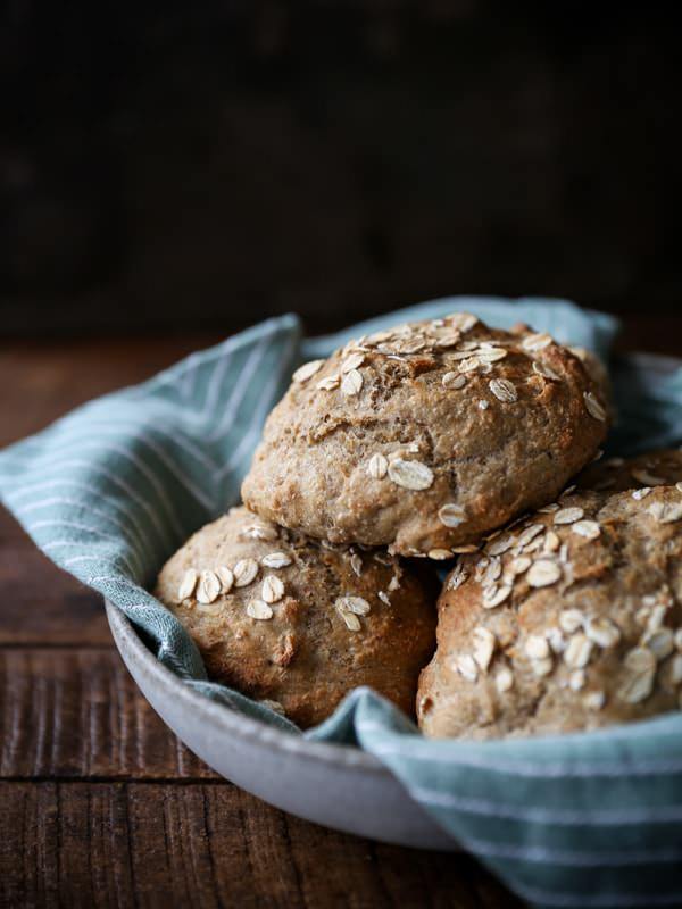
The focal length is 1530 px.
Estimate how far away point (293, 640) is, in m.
0.448
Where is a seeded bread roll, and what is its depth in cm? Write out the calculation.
Pixel: (426, 436)
Edge pixels: (246, 481), (600, 395)
Apparent size = √((600 − 246)² + (481 − 395)²) = 364 px
True size ≈ 10.4 cm
Depth = focal length × true size / apparent size = 1530 × 10.4 / 364 = 43.7 cm
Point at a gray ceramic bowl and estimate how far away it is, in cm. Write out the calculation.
Pixel: (281, 757)
Edge pixels: (110, 627), (455, 845)
Apparent size = √((455 − 110)² + (845 − 627)²) = 408 px
True size ≈ 10.6 cm
Depth = focal length × true size / apparent size = 1530 × 10.6 / 408 = 39.8 cm
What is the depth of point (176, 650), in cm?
44.0
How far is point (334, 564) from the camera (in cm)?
46.3
